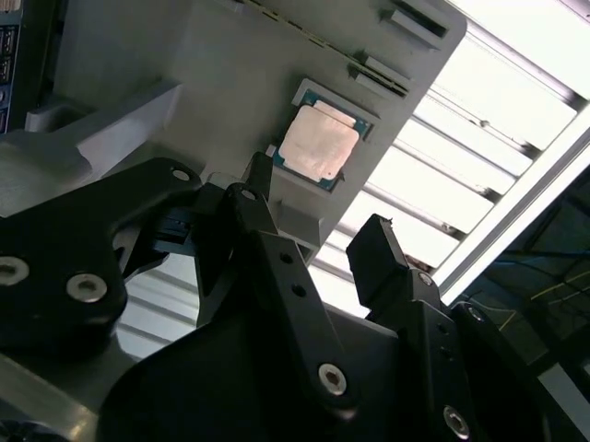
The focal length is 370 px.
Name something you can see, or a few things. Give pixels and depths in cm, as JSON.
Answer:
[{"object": "cpu", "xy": [319, 145], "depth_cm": 23.8}]

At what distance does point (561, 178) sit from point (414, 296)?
0.762ft

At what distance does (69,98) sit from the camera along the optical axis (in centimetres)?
24.1

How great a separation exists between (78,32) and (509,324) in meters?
1.642

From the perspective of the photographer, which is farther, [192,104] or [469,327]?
[192,104]

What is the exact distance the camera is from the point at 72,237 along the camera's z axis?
6.9 cm

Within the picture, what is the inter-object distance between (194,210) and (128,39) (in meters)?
0.178

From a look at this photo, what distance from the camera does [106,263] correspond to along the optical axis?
0.068m

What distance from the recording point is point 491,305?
1374mm

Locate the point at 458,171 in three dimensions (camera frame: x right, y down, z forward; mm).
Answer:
(122, -35, 268)

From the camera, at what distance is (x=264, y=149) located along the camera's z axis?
255 mm

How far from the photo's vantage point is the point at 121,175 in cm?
9.4

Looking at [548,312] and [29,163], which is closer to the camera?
[29,163]

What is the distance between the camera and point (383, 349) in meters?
0.084

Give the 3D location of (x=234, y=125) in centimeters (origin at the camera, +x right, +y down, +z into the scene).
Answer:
(-4.0, -6.4, 24.8)

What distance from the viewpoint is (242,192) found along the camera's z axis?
112 millimetres

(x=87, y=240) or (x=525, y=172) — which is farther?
(x=525, y=172)

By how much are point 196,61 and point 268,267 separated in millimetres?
193
